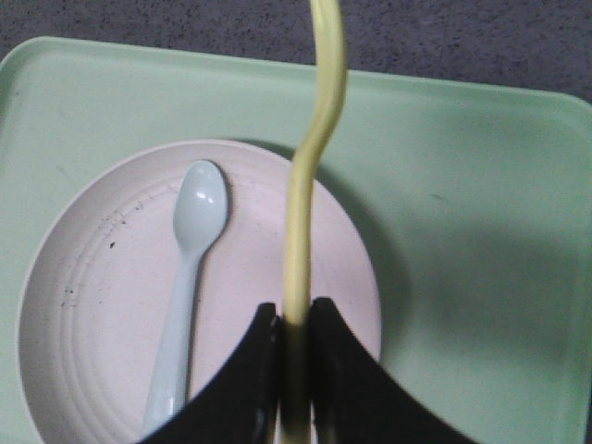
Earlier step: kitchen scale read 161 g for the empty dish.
From this vantage point, how far off is the surface at 92,394? [centimeters] Answer: Roughly 25.6 centimeters
quick check: the surface at 397,412 or the spot at 310,177 closer to cam? Answer: The surface at 397,412
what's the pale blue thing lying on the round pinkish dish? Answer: a spoon
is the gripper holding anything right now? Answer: Yes, it's holding a long, thin, curved yellow item that looks like a utensil seen edge-on.
Is it more than 59 centimeters from the camera to the surface at 134,300? True or false? Answer: False
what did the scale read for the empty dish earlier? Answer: 161 g
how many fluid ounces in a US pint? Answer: 16 US fl oz
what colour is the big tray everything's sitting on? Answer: The tray is light green.
